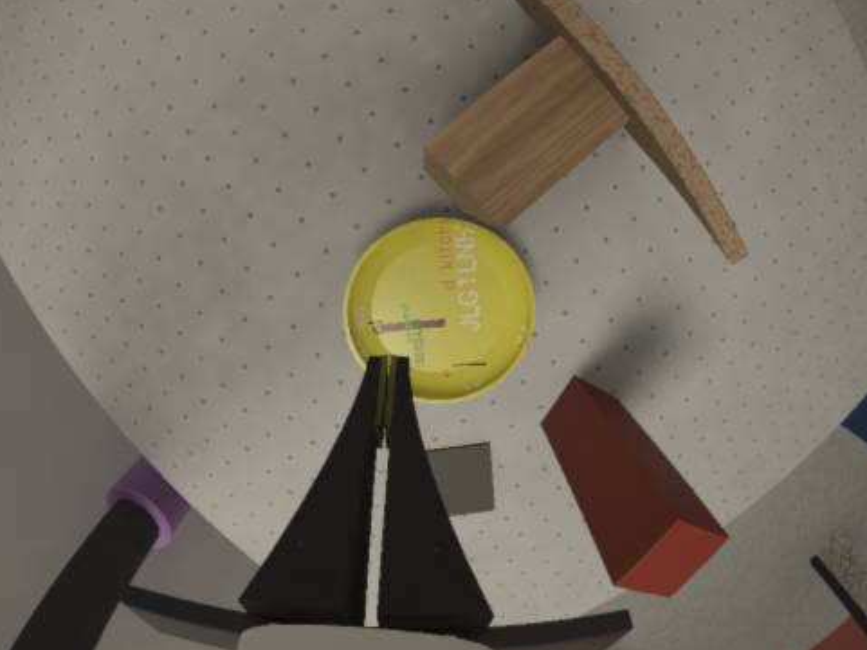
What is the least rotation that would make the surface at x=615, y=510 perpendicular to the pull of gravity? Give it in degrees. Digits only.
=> 90
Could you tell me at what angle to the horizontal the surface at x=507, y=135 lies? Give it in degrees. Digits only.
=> 0
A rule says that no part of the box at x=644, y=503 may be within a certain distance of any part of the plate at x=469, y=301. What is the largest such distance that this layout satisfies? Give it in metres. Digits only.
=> 0.055
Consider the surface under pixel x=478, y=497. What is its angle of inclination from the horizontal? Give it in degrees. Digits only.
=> 0
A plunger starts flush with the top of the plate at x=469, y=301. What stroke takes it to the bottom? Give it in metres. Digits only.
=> 0.017
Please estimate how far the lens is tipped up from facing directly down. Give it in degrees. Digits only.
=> 17
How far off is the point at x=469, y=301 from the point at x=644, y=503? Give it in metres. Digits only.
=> 0.188
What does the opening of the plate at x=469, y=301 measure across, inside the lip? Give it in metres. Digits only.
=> 0.133
